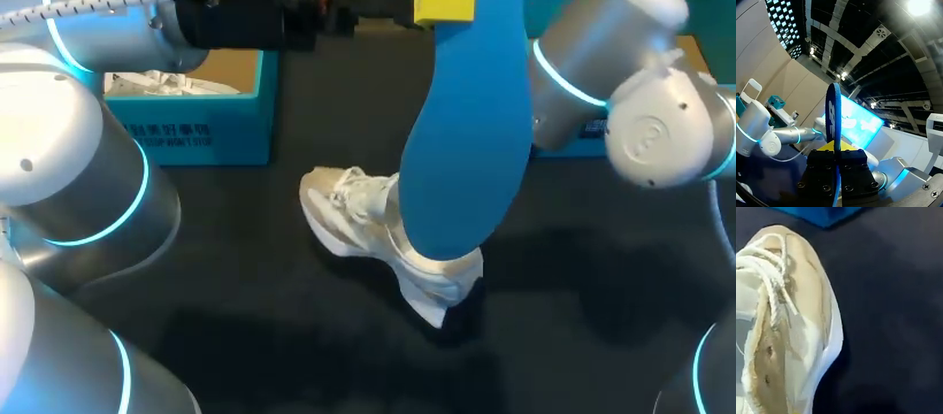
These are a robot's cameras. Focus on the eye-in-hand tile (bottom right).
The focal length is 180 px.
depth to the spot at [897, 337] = 21.8 centimetres
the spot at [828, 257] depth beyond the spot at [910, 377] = 10.3 centimetres
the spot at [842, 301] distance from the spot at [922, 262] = 15.5 centimetres
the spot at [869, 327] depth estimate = 22.8 centimetres
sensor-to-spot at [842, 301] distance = 25.1 centimetres
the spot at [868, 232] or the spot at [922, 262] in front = the spot at [922, 262]
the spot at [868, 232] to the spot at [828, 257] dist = 9.8 centimetres
